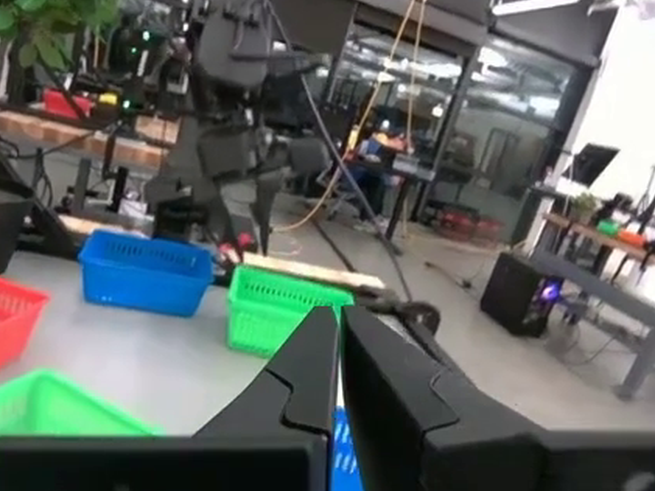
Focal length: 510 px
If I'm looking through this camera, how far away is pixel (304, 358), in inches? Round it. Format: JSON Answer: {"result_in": 3}
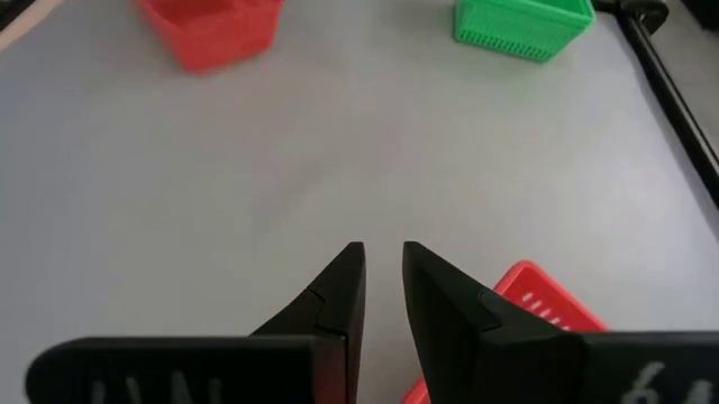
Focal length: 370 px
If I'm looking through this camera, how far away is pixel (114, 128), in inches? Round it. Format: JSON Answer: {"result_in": 13}
